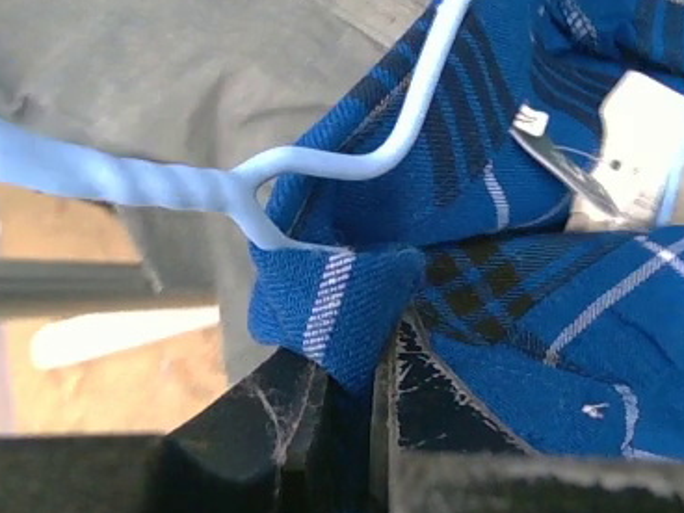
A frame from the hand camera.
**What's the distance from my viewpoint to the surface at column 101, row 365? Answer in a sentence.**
I'd say 542 mm.

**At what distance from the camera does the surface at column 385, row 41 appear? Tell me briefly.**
Somewhere near 374 mm.

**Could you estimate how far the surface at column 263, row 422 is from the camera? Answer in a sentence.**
The surface at column 263, row 422 sits about 85 mm away.

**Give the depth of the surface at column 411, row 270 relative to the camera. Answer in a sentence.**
It's about 109 mm away.

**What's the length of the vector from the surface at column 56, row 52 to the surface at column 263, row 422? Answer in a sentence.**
It's about 323 mm.

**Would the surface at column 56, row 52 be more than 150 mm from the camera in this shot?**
Yes.

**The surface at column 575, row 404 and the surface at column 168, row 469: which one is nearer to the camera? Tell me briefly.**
The surface at column 168, row 469, I think.

